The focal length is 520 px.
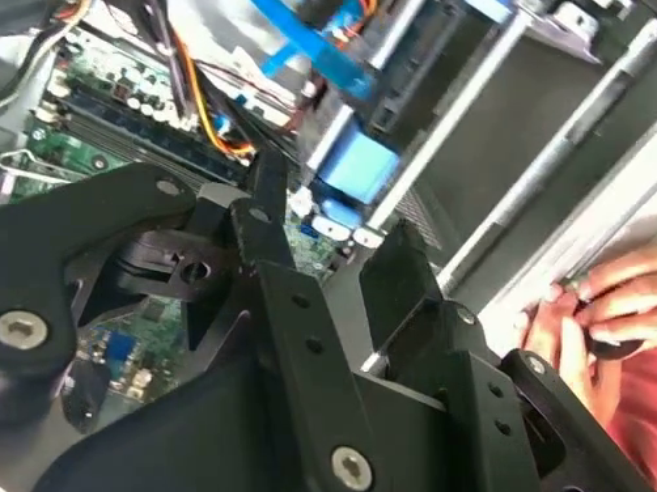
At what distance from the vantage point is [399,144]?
0.745 feet

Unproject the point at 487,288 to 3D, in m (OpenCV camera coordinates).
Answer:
(0.074, 0.020, 0.246)

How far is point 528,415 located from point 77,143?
1.112 ft

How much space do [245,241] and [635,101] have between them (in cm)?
17.8

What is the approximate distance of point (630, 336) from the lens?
1.402ft

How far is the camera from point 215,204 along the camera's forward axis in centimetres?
11.3

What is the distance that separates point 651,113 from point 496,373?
162 mm

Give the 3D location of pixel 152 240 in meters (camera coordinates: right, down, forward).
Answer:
(-0.035, -0.001, 0.102)

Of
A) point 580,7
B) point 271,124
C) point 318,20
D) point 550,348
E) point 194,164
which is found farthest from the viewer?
point 550,348

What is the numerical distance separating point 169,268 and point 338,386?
0.052 m

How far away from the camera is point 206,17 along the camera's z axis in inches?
13.12

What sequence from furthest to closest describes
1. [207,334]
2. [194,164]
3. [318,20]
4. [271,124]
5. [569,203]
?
[194,164] > [271,124] > [569,203] > [318,20] > [207,334]

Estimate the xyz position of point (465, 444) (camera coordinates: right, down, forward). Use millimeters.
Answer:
(21, 30, 80)

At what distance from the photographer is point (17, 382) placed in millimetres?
57

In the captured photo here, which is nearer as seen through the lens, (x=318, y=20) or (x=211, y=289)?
(x=211, y=289)

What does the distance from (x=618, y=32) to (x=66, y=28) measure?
0.953 feet

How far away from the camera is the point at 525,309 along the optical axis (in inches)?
19.07

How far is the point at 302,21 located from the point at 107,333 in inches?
13.91

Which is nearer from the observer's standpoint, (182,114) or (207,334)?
(207,334)

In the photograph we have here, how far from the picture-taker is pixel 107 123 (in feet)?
1.053

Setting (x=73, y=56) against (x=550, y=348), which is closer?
(x=73, y=56)

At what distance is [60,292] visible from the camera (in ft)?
0.226

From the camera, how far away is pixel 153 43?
10.74 inches
